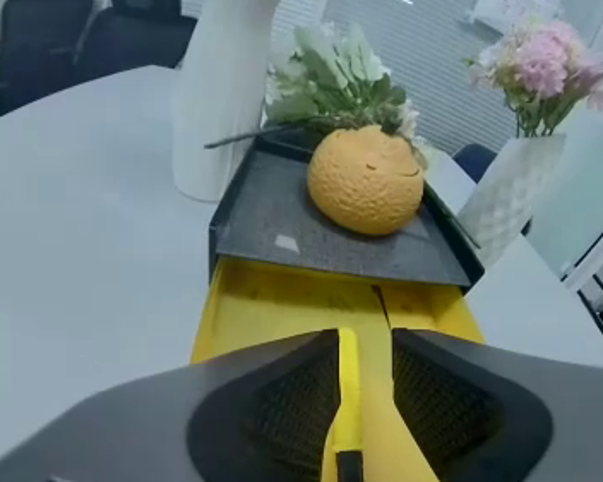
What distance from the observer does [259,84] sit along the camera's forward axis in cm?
22.3

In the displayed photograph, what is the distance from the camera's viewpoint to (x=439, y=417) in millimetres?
71

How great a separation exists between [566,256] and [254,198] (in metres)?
2.00

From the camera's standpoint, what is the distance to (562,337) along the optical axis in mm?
230

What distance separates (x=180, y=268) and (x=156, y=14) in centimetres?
98.1

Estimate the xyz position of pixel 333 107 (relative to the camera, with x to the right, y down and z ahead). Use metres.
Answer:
(0.028, -0.138, 0.243)

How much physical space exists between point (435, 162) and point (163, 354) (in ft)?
2.35

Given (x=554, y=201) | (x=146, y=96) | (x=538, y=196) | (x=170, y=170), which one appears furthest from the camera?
(x=554, y=201)

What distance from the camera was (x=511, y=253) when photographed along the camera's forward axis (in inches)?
14.14

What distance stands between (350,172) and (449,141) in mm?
1015

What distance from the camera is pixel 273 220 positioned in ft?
0.62

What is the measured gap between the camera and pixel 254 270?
221 millimetres

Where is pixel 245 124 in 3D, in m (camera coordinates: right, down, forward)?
(-0.057, -0.110, 0.238)

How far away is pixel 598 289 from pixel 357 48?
240.0cm

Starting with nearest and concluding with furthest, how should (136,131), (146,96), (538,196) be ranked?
(538,196) → (136,131) → (146,96)

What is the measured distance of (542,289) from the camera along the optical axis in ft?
0.98

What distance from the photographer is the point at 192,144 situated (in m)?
0.24

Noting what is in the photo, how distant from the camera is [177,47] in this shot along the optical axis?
26.71 inches

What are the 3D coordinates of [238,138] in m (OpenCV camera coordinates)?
(-0.062, -0.095, 0.237)

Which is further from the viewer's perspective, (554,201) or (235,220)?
(554,201)

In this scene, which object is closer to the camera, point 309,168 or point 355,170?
point 355,170

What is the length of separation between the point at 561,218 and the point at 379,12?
1.69 m

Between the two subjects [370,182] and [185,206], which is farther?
[185,206]
